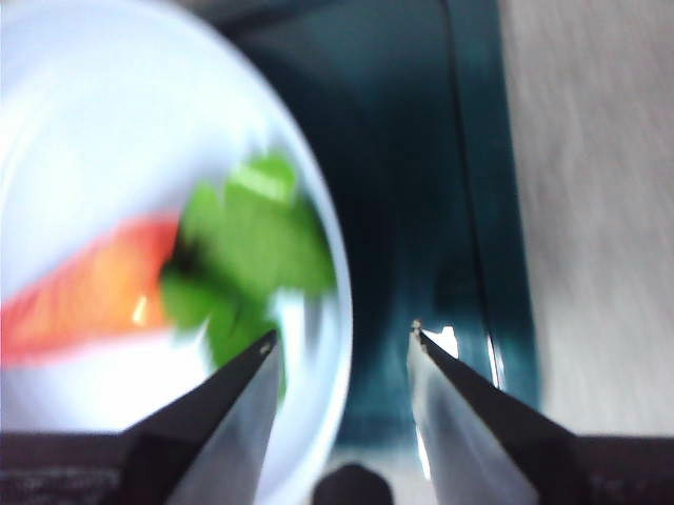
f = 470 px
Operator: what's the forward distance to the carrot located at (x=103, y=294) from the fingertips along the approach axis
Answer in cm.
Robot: 2.9 cm
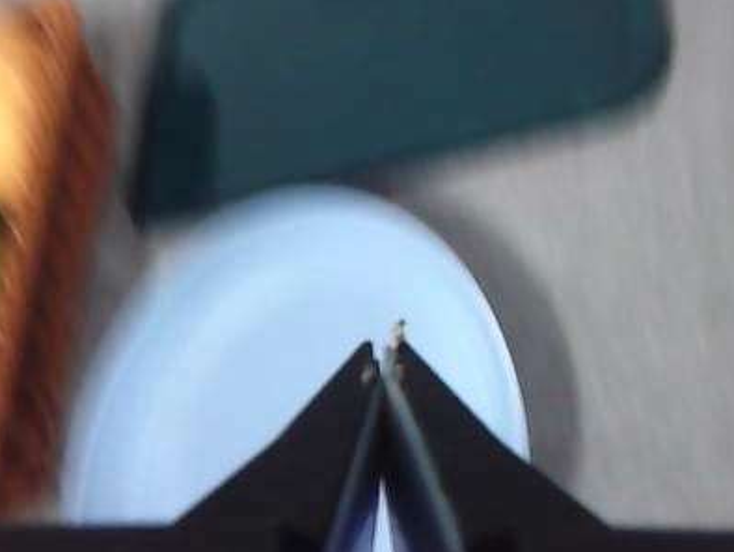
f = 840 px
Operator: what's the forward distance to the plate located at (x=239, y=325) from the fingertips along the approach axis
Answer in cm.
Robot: 22.1 cm
